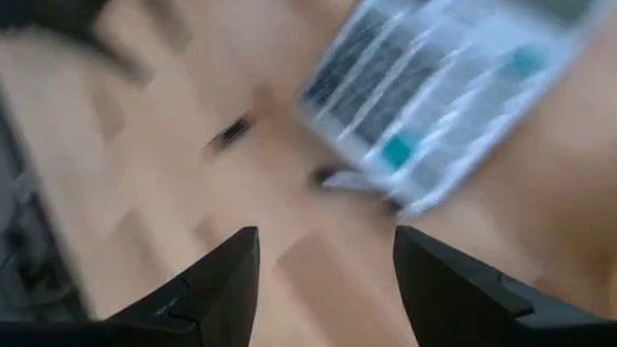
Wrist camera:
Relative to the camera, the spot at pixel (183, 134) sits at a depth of 31.7 centimeters.
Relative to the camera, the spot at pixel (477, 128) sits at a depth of 20.6 centimeters.
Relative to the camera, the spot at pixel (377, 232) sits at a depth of 24.3 centimeters.
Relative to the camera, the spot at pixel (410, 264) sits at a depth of 9.5 centimeters.
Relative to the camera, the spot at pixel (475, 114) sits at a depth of 20.7 centimeters.
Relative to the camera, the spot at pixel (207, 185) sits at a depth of 30.0 centimeters.
